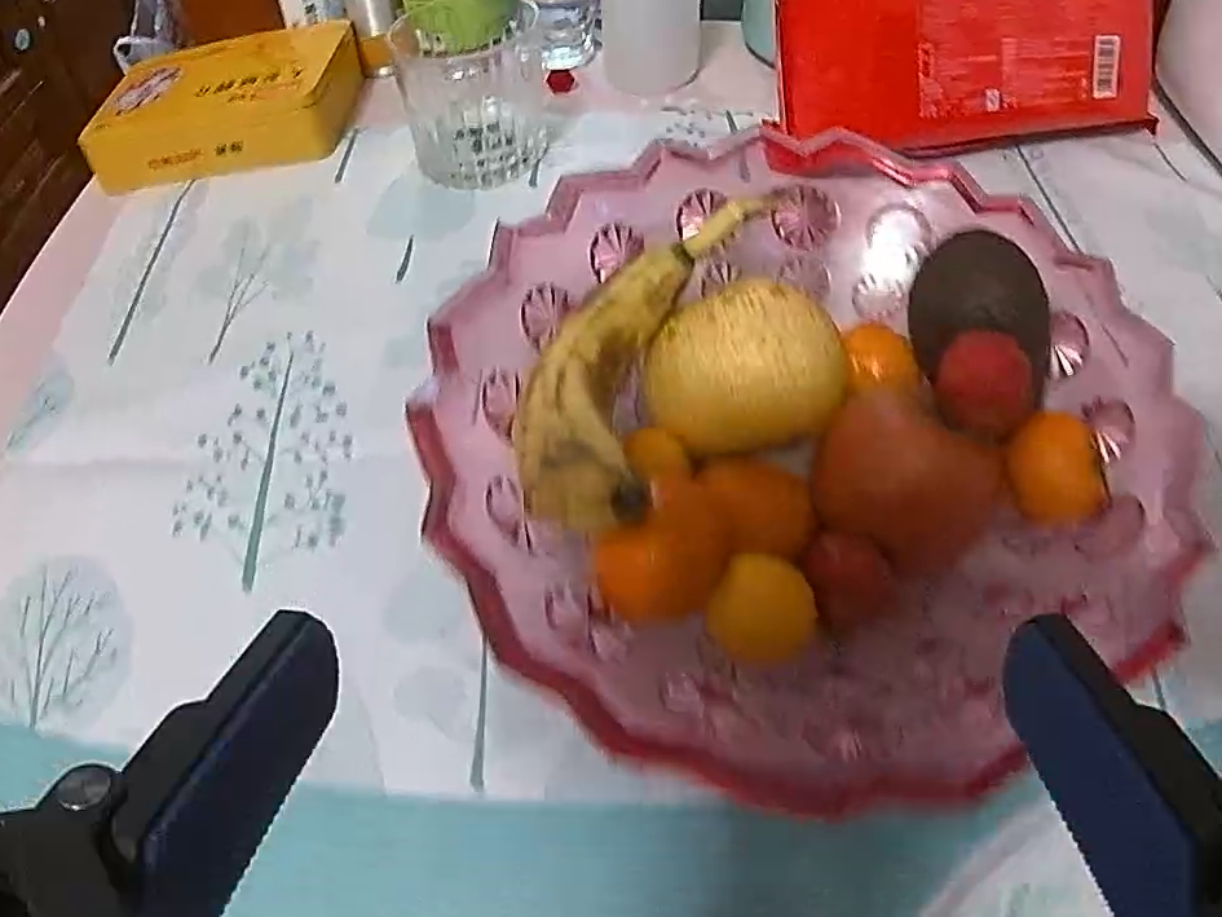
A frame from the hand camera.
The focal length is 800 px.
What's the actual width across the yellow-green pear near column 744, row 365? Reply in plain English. About 0.072m.
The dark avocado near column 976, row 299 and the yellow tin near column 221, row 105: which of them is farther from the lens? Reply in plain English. It's the yellow tin.
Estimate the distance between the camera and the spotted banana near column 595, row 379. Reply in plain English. I'd say 0.259m.
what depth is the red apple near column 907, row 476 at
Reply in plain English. I'd estimate 0.249m.
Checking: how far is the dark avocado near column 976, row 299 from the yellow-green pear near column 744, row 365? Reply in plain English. About 0.090m, straight-line.
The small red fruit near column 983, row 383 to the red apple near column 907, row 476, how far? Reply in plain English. approx 0.040m
